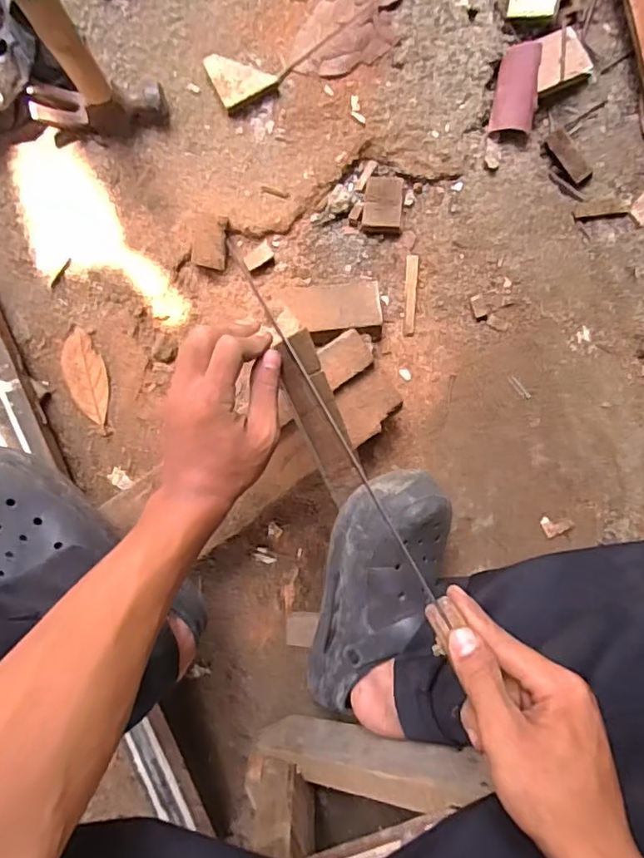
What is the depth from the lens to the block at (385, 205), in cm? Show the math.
Opposite edges: (383, 176), (383, 234)
Real size across the view ≈ 6.3 cm
Size in pixels = 234 - 176 = 58 px
Focal length ≈ 580 px
Depth = focal length · real size / size in pixels = 580 · 6.3 / 58 = 63.0 cm
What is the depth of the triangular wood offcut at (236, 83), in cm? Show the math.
Opposite edges: (222, 105), (277, 75)
Real size across the view ≈ 6.6 cm
Size in pixels = √((277 - 222)² + (105 - 75)²) = 63 px
Depth = focal length · real size / size in pixels = 580 · 6.6 / 63 = 60.8 cm
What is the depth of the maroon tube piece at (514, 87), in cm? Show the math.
Opposite edges: (527, 41), (510, 131)
Real size across the view ≈ 9.9 cm
Size in pixels = √((527 - 510)² + (131 - 41)²) = 92 px
Depth = focal length · real size / size in pixels = 580 · 9.9 / 92 = 62.4 cm
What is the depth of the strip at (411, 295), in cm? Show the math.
Opposite edges: (412, 254), (408, 336)
Real size across the view ≈ 9.2 cm
Size in pixels = √((412 - 408)² + (336 - 254)²) = 82 px
Depth = focal length · real size / size in pixels = 580 · 9.2 / 82 = 65.1 cm
